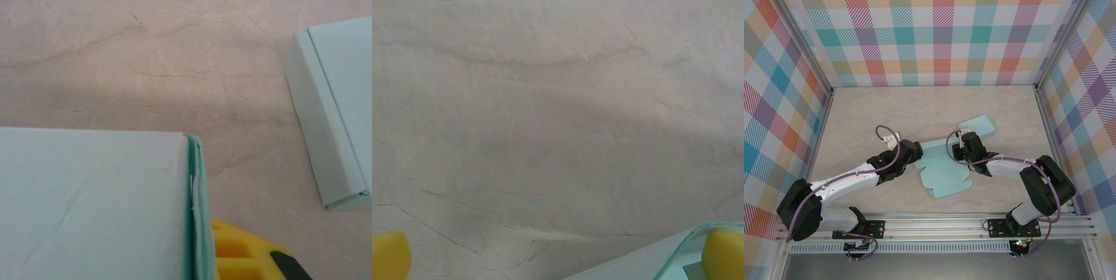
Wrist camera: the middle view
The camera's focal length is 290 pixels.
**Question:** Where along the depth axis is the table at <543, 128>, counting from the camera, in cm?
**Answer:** 23.1 centimetres

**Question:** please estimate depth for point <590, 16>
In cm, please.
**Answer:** 28.5 centimetres

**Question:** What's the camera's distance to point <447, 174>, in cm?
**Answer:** 19.7 centimetres

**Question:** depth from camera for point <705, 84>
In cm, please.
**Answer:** 31.1 centimetres

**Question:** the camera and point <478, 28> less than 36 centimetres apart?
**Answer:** yep

